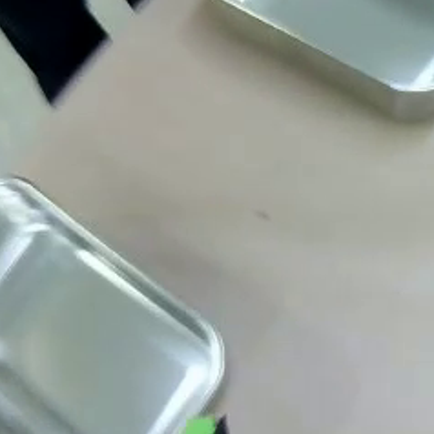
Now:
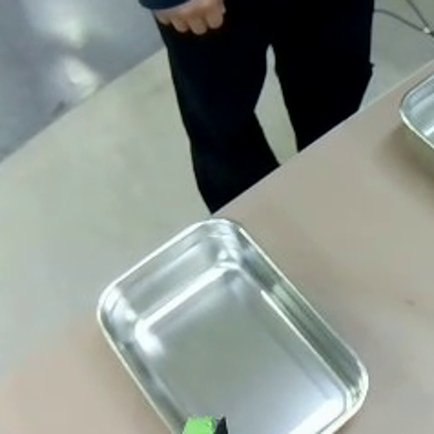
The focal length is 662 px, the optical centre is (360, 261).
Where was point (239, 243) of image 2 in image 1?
[33, 202]
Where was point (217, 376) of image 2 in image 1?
[59, 369]
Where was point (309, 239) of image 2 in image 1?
[125, 168]
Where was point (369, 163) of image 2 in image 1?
[180, 50]
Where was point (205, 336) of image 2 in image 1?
[33, 324]
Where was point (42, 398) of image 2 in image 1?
out of view
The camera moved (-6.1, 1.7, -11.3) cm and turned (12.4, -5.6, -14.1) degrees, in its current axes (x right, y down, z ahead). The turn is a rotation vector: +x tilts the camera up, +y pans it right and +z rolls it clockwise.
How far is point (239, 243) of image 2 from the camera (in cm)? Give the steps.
Same point in image 1: (33, 202)
Lens distortion: too large to triangulate
Depth ≈ 48.6 cm
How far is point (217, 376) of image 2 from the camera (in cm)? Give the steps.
Same point in image 1: (59, 369)
Lens distortion: too large to triangulate
Depth ≈ 48.3 cm
